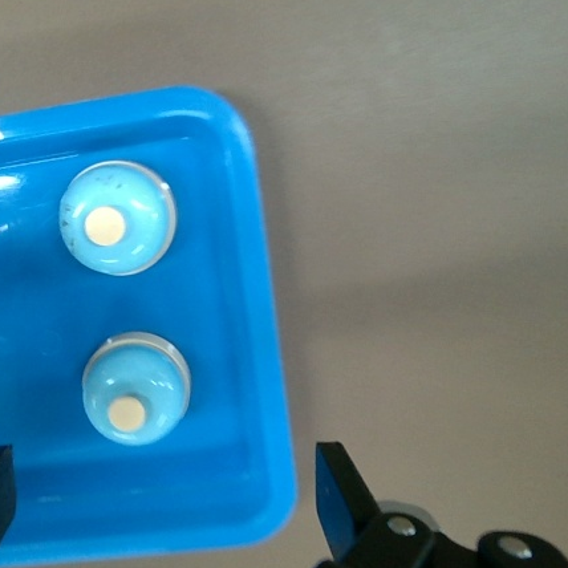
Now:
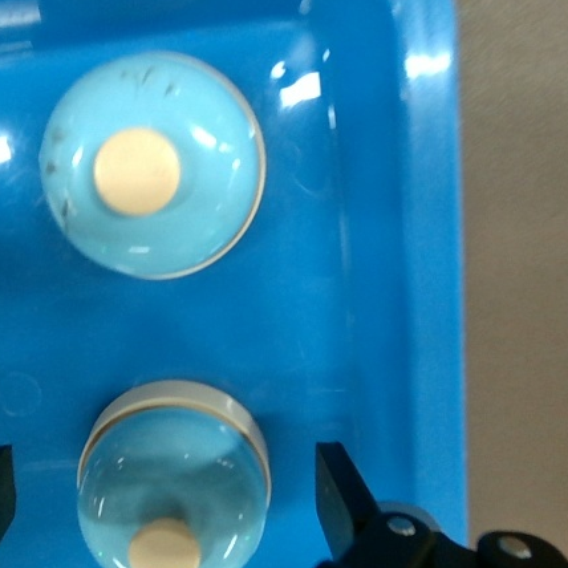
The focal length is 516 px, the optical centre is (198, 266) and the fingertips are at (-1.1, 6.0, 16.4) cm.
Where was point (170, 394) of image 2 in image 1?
[132, 338]
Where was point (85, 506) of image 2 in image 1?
[86, 394]
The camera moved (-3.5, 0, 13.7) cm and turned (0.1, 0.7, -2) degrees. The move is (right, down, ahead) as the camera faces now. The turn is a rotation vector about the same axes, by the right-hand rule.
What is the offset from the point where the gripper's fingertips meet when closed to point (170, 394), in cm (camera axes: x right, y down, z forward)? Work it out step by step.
Same point in image 1: (132, 338)
Lens distortion: small
Without the rotation = (132, 338) rotated by (-0.1, -0.7, 2) degrees = (123, 337)
Shift in y = 337 − 394 = -57 px
Pixels from centre = 337 − 266 = 71 px
Depth = (focal length × move down − pixels from centre × move ahead) / shift = (516 × 0 − 71 × 13.7) / (-57) = (0 − 972.7) / (-57) = -972.7 / (-57) = 17.1 cm
Right of the camera = (x − centre x) × depth / focal length = (170 − 198) × 17.1 / 516 = -0.9 cm
Down from the camera = (y − centre y) × depth / focal length = (394 − 266) × 17.1 / 516 = 4.2 cm
Offset = (right, down, depth) − fingertips = (-0.9, 4.2, 17.1) − (-1.1, 6.0, 16.4) = (0.2, -1.8, 0.7) cm
Would closing now pinch that exact spot? maybe
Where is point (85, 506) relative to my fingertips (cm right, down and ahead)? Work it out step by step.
Same point in image 1: (86, 394)
Lens distortion: small
Without the rotation = (86, 394) rotated by (-0.1, -0.7, 2) degrees = (75, 391)
Shift in y = 391 − 506 = -115 px
Pixels from centre = 391 − 266 = 125 px
Depth = (focal length × move down − pixels from centre × move ahead) / shift = (516 × 0 − 125 × 13.7) / (-115) = (0 − 1712.5) / (-115) = -1712.5 / (-115) = 14.9 cm
Right of the camera = (x − centre x) × depth / focal length = (85 − 198) × 14.9 / 516 = -3.3 cm
Down from the camera = (y − centre y) × depth / focal length = (506 − 266) × 14.9 / 516 = 6.9 cm
Offset = (right, down, depth) − fingertips = (-3.3, 6.9, 14.9) − (-1.1, 6.0, 16.4) = (-2.2, 0.9, -1.5) cm
Would closing now pinch that exact spot? maybe
